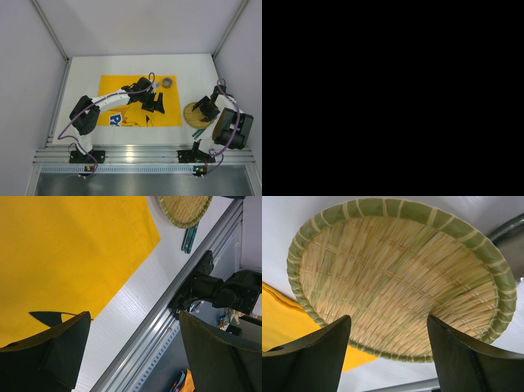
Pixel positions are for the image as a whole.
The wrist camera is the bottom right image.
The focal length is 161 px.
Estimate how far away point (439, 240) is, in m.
0.09
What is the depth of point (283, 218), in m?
0.12
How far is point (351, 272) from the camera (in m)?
0.13
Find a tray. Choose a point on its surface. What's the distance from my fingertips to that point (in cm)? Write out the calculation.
Where the fingertips would meet: at (388, 316), depth ~ 14.9 cm
Tray: at (401, 278), depth ~ 12.0 cm
Forward = object depth - fingertip depth = 12.0 - 14.9 = -2.9 cm
Right of the fingertips ~ 1.0 cm
Down from the fingertips ~ -3.3 cm
Distance = sqrt(forward**2 + right**2 + down**2) = sqrt((-2.9)**2 + 1.0**2 + (-3.3)**2) = 4.5 cm
